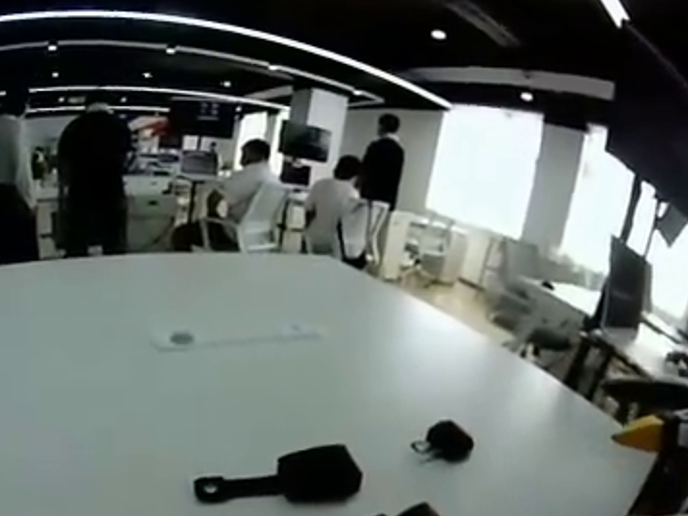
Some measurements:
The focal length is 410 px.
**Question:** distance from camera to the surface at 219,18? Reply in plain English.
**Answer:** From the lens, the surface at 219,18 is about 4395 mm away.

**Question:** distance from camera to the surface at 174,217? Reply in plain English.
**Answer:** From the lens, the surface at 174,217 is about 3407 mm away.

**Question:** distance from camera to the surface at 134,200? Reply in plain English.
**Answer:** From the lens, the surface at 134,200 is about 3128 mm away.

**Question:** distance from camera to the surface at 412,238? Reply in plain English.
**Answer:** From the lens, the surface at 412,238 is about 5260 mm away.

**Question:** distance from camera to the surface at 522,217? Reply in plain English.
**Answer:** From the lens, the surface at 522,217 is about 5122 mm away.

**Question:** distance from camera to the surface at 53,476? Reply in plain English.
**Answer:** From the lens, the surface at 53,476 is about 266 mm away.

